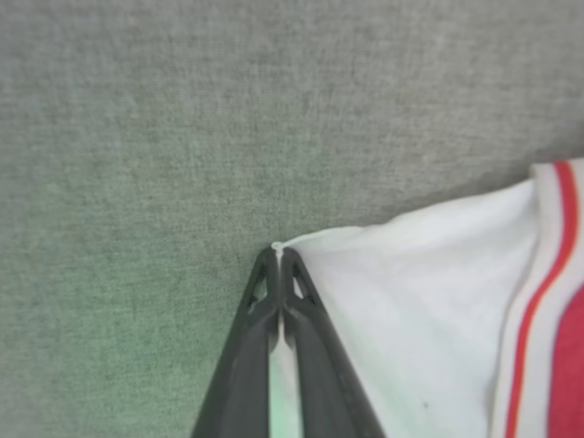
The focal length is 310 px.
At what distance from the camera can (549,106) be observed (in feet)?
0.32

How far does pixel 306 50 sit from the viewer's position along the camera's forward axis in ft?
0.27

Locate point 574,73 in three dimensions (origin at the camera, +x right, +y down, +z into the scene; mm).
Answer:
(90, -47, 95)

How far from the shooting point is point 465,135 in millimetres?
94

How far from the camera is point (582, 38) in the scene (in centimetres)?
9.2

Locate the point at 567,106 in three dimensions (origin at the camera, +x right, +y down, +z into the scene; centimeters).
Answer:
(9.0, -3.7, 9.8)

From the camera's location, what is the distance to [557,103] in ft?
0.32

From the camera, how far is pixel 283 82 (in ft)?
0.27

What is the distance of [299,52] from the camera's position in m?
0.08

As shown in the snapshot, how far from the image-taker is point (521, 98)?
0.09 m

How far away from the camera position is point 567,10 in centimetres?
8.8
